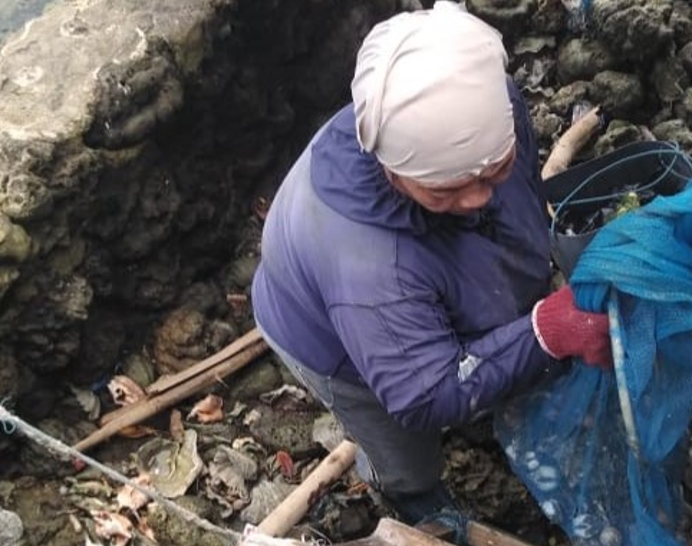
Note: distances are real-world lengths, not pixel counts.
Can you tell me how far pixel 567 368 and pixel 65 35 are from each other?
2.59m

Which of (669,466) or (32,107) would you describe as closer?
(669,466)

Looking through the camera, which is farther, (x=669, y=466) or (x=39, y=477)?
(x=39, y=477)

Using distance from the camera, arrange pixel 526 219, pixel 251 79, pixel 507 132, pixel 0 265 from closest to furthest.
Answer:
1. pixel 507 132
2. pixel 526 219
3. pixel 0 265
4. pixel 251 79

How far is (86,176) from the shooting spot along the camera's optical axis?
4.00 m

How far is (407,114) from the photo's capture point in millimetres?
2291

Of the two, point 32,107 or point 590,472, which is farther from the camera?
point 32,107

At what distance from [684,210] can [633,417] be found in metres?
0.53

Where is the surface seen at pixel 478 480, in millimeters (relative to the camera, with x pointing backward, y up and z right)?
(-3963, -781, 500)

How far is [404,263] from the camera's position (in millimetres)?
2552

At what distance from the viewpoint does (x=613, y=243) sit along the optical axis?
8.44 ft

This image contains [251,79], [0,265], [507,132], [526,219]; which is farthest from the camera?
[251,79]

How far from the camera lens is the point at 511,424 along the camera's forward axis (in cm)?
305

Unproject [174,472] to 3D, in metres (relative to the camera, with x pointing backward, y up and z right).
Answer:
(-4.18, -0.79, -0.68)

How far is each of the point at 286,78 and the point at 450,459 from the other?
2075 millimetres

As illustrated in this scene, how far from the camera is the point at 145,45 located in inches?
167

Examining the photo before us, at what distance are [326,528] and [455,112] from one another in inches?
85.3

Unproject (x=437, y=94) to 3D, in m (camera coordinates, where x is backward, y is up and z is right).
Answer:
(-2.28, 0.39, 0.20)

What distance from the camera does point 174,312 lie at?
4611mm

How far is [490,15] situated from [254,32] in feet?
4.21

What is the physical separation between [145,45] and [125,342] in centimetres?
124

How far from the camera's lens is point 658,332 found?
253 centimetres

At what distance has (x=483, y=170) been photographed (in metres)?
2.38
